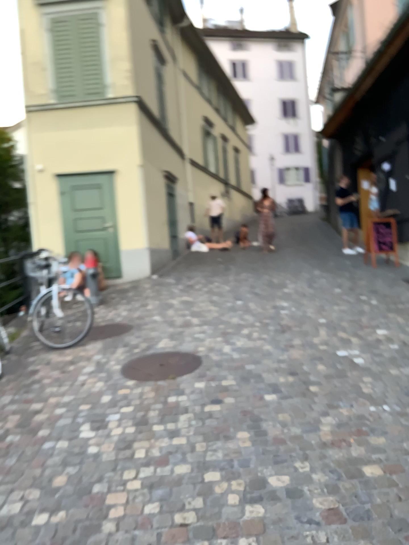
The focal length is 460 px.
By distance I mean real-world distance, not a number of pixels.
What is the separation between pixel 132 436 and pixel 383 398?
1720mm

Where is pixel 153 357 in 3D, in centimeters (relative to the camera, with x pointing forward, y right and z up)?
(439, -48, -87)

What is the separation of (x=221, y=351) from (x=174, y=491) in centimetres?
216

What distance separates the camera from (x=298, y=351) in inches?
168

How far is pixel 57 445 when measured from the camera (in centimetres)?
289

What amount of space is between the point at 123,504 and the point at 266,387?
5.09ft

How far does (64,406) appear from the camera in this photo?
3.47m

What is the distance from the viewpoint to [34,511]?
7.40 ft

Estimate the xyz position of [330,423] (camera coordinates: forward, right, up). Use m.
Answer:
(2.88, 0.79, -0.98)

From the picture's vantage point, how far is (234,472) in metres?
2.44

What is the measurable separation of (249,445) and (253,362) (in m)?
1.40

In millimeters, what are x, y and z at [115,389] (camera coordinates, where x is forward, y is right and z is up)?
(3715, -713, -991)

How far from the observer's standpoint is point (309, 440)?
8.82 feet

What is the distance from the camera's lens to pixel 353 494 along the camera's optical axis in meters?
2.18

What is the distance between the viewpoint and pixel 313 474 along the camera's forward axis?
2355mm

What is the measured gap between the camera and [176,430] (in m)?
2.96
